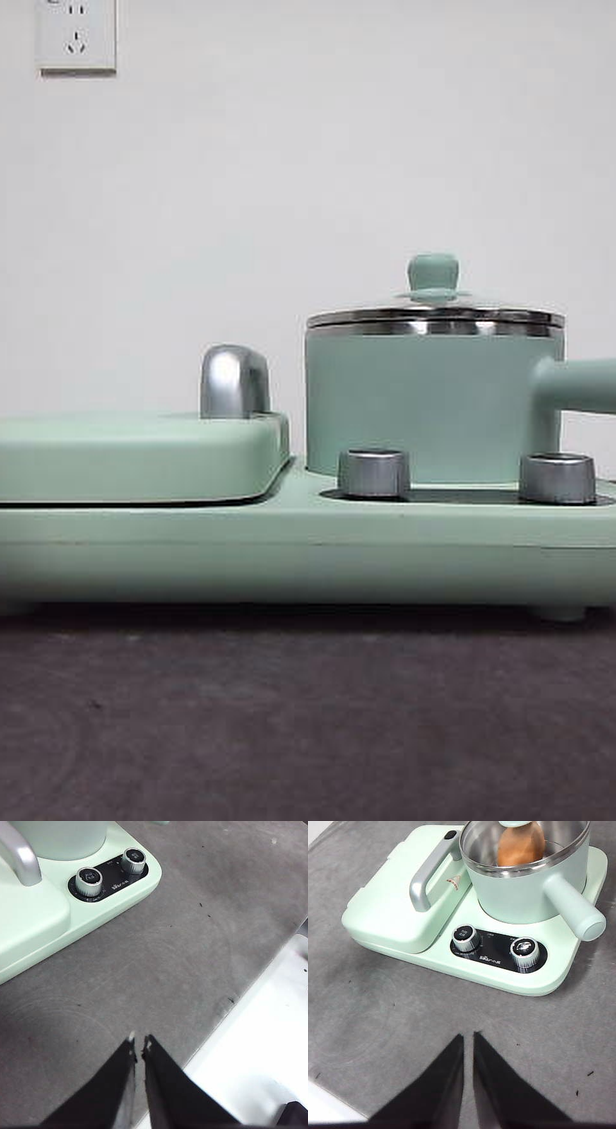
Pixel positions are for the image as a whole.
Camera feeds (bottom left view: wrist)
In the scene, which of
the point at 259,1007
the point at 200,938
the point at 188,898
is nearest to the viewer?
the point at 259,1007

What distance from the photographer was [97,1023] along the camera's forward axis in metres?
0.35

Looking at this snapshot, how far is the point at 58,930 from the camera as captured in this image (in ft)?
1.04

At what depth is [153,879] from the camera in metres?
0.42

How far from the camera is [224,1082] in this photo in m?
0.37

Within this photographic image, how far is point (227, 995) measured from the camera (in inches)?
17.20

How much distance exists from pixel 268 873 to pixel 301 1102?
1.484 ft

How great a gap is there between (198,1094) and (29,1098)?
273 millimetres

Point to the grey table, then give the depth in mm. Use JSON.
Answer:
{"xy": [141, 962], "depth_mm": 419}

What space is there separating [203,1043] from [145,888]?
22.8 cm

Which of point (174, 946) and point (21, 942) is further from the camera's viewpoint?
point (174, 946)

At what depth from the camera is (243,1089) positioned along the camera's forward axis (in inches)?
14.52

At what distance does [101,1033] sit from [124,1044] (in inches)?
9.78

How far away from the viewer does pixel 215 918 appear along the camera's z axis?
1.676 ft

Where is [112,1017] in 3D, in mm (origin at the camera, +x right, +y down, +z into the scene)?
(-52, 53, 364)

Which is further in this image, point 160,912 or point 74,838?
point 160,912

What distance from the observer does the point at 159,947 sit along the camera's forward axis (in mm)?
442

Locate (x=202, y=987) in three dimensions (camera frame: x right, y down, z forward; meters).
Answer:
(0.071, 0.017, 0.431)
